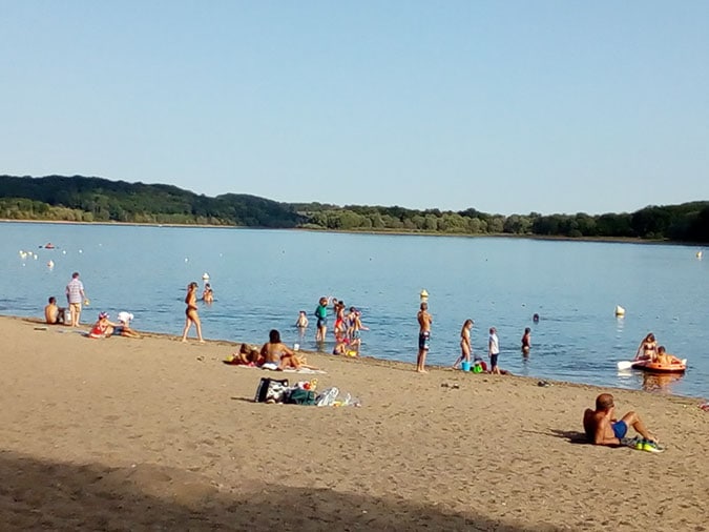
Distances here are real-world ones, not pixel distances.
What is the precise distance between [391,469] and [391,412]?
13.0ft

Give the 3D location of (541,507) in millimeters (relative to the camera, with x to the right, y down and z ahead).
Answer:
(1792, 2310, 8523)

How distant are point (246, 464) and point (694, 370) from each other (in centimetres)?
2022

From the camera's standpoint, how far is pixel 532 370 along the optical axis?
24781mm

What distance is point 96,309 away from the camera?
38.3 m

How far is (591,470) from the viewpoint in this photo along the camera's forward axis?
33.9 feet

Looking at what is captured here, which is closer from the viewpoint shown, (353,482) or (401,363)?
(353,482)

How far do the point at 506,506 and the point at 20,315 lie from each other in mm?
28903

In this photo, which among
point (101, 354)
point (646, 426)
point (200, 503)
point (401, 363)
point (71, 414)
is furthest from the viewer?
point (401, 363)

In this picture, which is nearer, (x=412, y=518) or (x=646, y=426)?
(x=412, y=518)

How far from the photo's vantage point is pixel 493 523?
786 cm

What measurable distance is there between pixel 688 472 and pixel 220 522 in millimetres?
6070

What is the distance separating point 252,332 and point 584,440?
812 inches

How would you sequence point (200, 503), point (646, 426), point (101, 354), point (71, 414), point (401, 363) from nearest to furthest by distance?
point (200, 503)
point (71, 414)
point (646, 426)
point (101, 354)
point (401, 363)

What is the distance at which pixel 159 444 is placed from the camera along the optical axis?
10156mm

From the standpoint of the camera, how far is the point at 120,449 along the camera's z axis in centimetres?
977

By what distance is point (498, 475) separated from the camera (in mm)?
9750

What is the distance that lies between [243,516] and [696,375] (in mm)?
20562

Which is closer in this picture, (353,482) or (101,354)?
(353,482)

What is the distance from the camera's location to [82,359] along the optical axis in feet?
59.2

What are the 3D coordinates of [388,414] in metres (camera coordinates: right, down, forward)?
(0.51, 2.25, 13.48)

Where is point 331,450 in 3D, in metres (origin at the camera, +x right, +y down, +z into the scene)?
(-0.28, 2.20, 10.59)

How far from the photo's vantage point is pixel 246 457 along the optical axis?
9.82m
